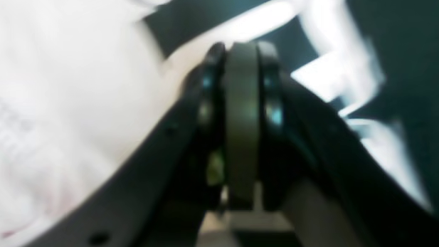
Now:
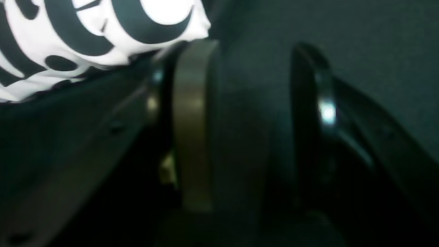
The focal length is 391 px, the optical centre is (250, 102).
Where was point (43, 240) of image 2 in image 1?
on the gripper
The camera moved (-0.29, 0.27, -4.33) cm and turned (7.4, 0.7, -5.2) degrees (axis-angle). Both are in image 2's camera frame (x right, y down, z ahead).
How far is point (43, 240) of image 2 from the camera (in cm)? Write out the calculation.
Same point in image 1: it moves with the camera, so can't triangulate
Depth: about 5.5 cm
